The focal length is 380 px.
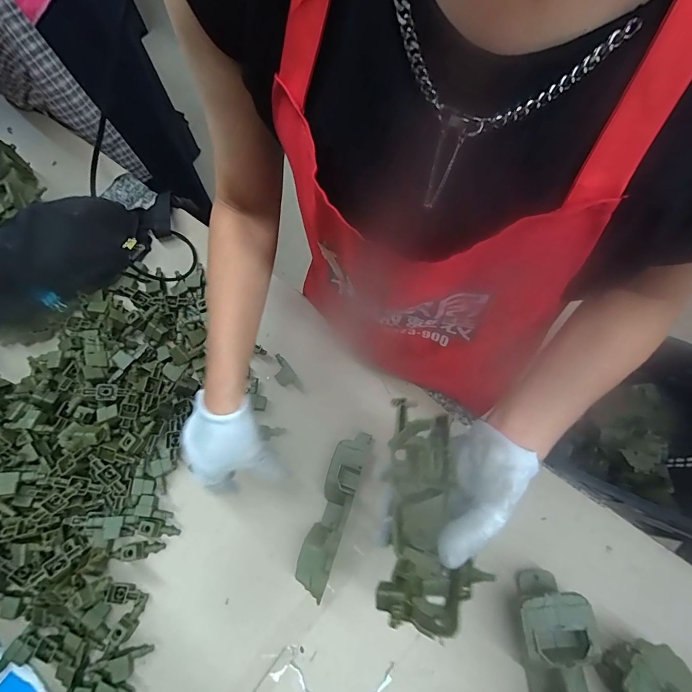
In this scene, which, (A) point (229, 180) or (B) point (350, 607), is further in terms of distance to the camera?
(B) point (350, 607)

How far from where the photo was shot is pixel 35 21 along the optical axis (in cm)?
58.7

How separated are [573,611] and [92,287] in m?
0.768

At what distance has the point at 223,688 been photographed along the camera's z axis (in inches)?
17.16

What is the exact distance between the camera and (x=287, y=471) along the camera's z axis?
20.32 inches

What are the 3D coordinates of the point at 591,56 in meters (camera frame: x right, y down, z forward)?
(0.100, -0.118, 0.155)

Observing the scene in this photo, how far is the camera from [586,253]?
0.221m

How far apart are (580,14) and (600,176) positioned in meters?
0.067

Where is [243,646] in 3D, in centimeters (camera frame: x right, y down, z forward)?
(-12.0, 35.2, 44.8)

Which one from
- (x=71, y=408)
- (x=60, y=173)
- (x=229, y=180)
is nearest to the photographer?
(x=229, y=180)

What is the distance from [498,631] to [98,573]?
478mm

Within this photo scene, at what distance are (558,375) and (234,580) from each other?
0.441m

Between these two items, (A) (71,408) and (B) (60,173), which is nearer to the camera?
(A) (71,408)

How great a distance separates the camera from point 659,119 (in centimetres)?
16.4

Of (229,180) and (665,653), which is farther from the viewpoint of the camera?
(665,653)

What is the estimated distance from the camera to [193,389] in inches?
20.63

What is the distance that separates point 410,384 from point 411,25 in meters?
0.438

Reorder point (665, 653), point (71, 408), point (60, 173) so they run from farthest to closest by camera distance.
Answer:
point (60, 173) > point (71, 408) > point (665, 653)

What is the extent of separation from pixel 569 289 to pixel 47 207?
0.635 m

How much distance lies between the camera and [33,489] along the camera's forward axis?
1.553ft

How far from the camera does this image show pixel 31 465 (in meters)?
0.474

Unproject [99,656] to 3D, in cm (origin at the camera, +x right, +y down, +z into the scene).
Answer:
(-28.6, 36.1, 44.4)

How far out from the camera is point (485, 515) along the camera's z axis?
0.298 meters
